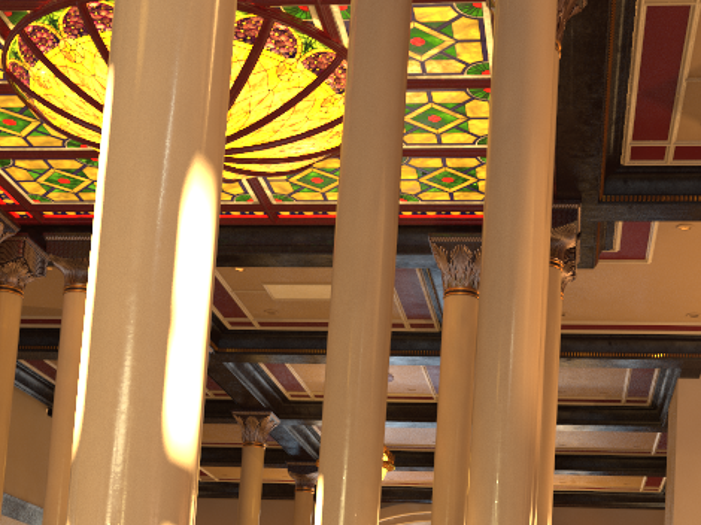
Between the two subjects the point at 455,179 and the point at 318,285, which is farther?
the point at 318,285

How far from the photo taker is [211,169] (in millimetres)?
3871

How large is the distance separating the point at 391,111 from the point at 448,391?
18.3ft

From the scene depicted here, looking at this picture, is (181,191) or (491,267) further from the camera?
(491,267)

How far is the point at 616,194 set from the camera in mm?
12169

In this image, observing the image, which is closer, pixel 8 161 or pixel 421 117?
pixel 421 117

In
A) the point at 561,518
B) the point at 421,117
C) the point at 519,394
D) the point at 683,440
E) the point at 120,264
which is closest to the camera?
the point at 120,264

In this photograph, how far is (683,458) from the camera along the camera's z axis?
1715 cm

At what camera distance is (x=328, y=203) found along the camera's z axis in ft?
43.9

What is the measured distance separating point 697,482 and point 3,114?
1005 cm

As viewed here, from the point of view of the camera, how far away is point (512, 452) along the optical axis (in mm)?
6773

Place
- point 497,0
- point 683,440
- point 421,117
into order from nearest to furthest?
1. point 497,0
2. point 421,117
3. point 683,440

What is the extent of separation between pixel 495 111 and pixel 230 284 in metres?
8.84

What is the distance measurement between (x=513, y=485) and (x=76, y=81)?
5389 millimetres

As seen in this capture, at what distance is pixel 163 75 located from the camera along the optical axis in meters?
3.87

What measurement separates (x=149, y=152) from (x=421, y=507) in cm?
2538

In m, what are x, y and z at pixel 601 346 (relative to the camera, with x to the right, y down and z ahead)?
(3.26, 1.07, 16.89)

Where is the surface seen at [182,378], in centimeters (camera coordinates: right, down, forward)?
(-46, 32, 363)

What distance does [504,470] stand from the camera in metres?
6.74

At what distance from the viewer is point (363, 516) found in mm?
6815

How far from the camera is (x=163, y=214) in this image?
3.74 metres

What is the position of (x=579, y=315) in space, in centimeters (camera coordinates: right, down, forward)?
(284, 64, 1624)

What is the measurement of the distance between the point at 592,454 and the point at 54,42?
15.9 m
